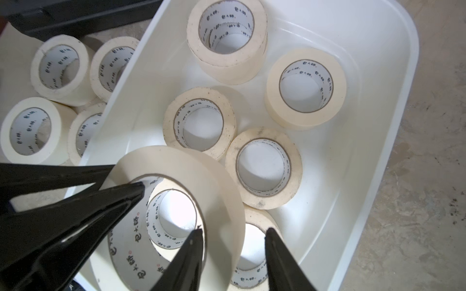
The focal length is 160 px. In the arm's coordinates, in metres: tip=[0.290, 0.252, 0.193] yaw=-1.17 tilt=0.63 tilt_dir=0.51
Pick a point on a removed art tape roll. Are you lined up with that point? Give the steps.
Removed art tape roll: pixel (308, 62)
Spot straight below the gripper: (233, 235)
Error right in the picture ≈ 0.105 m
Error up in the picture ≈ 0.198 m
Picture right, in the arm's axes = (cos(yaw), sin(yaw)) = (cos(-1.17), sin(-1.17)) = (0.390, -0.921)
Picture up, in the arm's axes = (-sin(yaw), cos(yaw)) = (0.921, 0.390)
Move = error right * picture right + error up * picture up = 0.105 * (0.390, -0.921) + 0.198 * (0.921, 0.390) = (0.223, -0.019) m
New position = tip + move = (0.290, 0.252) + (0.223, -0.019) = (0.513, 0.233) m
Distance to move = sqrt(0.223^2 + (-0.019)^2) = 0.224 m
Lined up (within 0.02 m)? 0.224 >= 0.02, so no
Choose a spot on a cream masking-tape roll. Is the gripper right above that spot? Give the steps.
Cream masking-tape roll: pixel (112, 57)
Spot straight below the gripper: (233, 235)
Error right in the picture ≈ -0.234 m
Error up in the picture ≈ 0.229 m
Picture right, in the arm's axes = (cos(yaw), sin(yaw)) = (cos(-1.17), sin(-1.17)) = (0.390, -0.921)
Picture up, in the arm's axes = (-sin(yaw), cos(yaw)) = (0.921, 0.390)
Move = error right * picture right + error up * picture up = -0.234 * (0.390, -0.921) + 0.229 * (0.921, 0.390) = (0.120, 0.305) m
New position = tip + move = (0.290, 0.252) + (0.120, 0.305) = (0.410, 0.557) m
Distance to move = sqrt(0.120^2 + 0.305^2) = 0.328 m
Lined up (within 0.02 m)? 0.328 >= 0.02, so no
